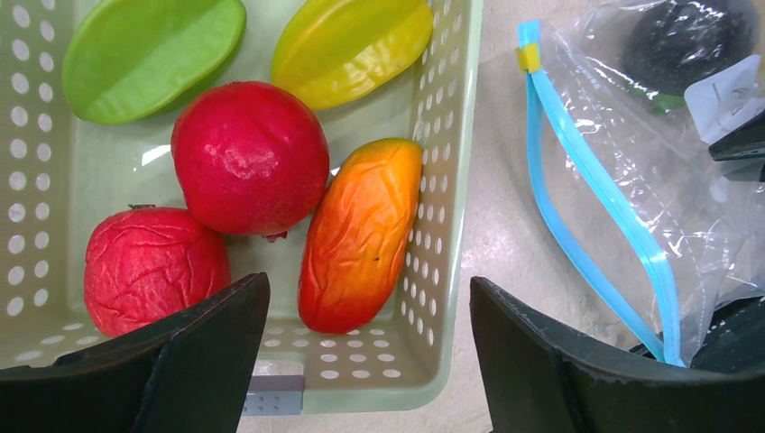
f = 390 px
**Question:** If the box drawn around the zip strip at (543, 96) is expanded until it covers the fruit at (362, 221) too, which vertical edge of the box stays where it was, the left or right one?
**Answer:** right

**Question:** If a scanner read the photo column by column starting from the left, which would it reach first: the fruit at (362, 221) or the zip strip at (543, 96)?
**Answer:** the fruit

